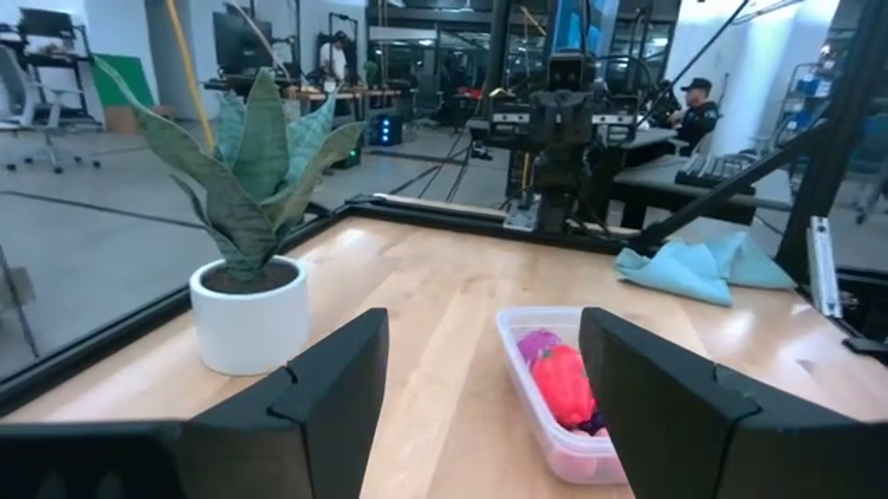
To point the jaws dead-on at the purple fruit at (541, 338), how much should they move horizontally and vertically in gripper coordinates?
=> right: 6.9 centimeters / down: 14.2 centimeters
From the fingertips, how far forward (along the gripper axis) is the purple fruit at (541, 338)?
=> 23.6 centimeters
